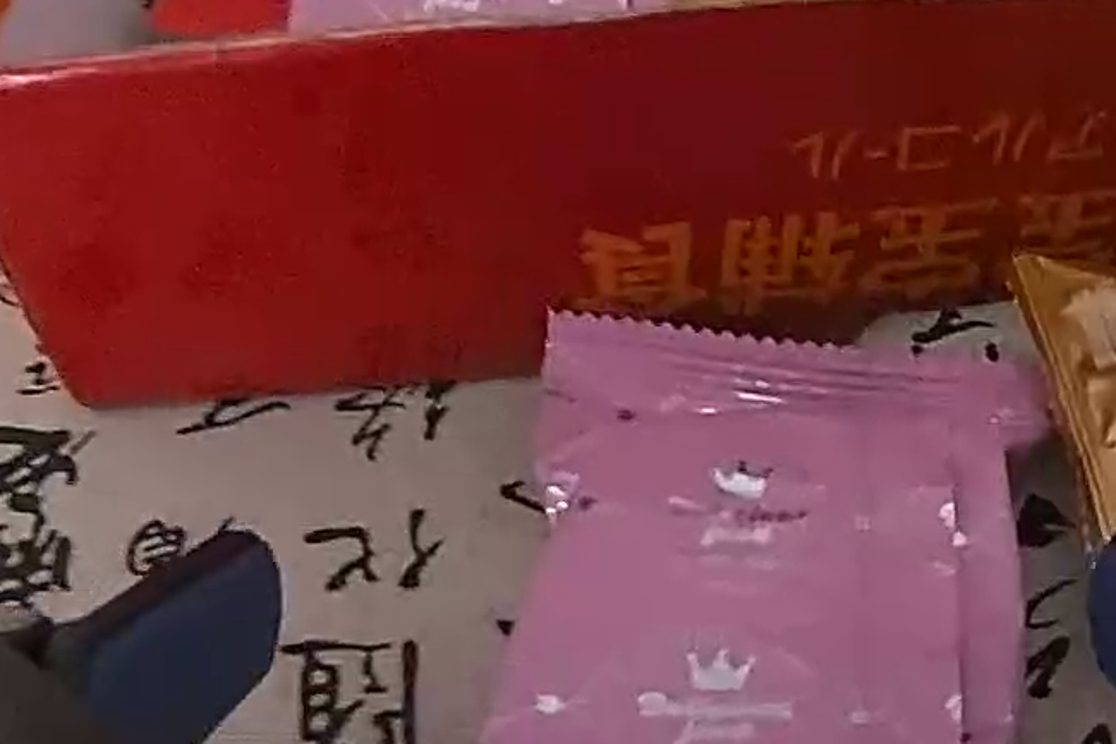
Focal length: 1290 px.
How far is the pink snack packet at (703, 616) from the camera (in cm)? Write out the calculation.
Real size: about 5.9 cm
Endpoints: (522, 603), (1022, 640)
Apparent size = sqrt((1022 - 522)^2 + (640 - 603)^2) = 501 px
Depth = focal length * real size / apparent size = 1290 * 5.9 / 501 = 15.2 cm
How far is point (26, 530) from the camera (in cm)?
17.9
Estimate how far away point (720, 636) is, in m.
0.140
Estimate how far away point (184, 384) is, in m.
0.194
